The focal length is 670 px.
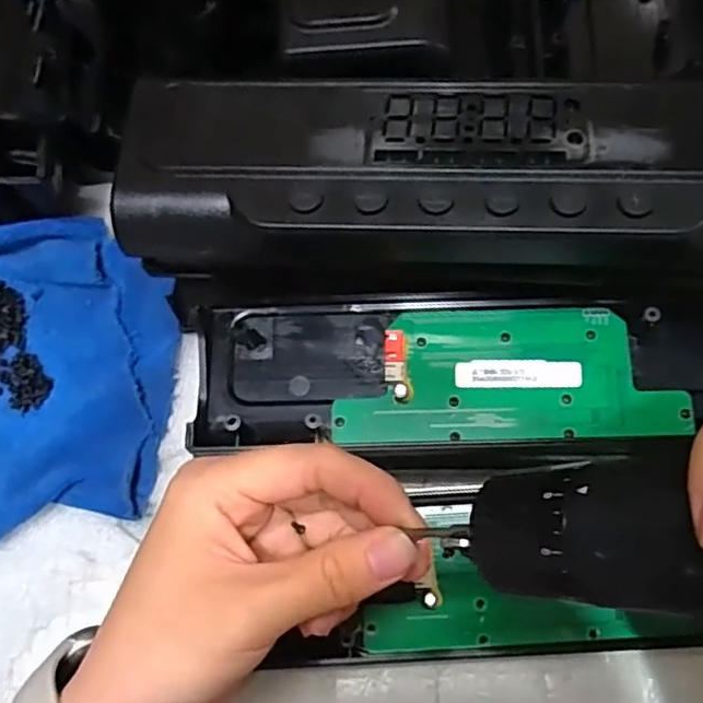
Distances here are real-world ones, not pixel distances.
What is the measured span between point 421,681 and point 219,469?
127 millimetres

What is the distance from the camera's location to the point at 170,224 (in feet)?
0.77

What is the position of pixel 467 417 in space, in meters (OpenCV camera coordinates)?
(0.046, 0.026, 0.256)

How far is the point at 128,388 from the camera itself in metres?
0.31

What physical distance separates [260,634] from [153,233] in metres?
0.14

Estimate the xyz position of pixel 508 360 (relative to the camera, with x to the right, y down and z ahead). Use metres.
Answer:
(0.063, 0.004, 0.262)

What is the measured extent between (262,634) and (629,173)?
0.19 meters

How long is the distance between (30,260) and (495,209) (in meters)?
0.23

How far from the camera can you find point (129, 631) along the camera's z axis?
0.674ft

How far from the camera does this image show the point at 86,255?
0.32 m

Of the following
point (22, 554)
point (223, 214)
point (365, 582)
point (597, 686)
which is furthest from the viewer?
point (22, 554)

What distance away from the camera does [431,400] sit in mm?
260

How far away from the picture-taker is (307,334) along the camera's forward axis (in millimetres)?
280

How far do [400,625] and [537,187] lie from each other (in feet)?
0.57

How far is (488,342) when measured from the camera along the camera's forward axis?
0.27 metres

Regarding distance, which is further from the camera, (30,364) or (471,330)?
(30,364)

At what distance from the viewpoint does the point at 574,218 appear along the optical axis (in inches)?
8.57

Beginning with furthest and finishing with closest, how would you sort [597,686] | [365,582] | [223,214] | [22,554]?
[22,554], [597,686], [223,214], [365,582]

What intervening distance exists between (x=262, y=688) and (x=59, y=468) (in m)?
0.13

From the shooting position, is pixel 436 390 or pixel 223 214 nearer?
pixel 223 214

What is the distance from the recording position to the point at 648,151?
8.82 inches

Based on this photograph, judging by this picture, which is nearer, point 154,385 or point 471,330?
point 471,330

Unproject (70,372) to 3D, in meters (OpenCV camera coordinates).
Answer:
(-0.128, 0.011, 0.316)
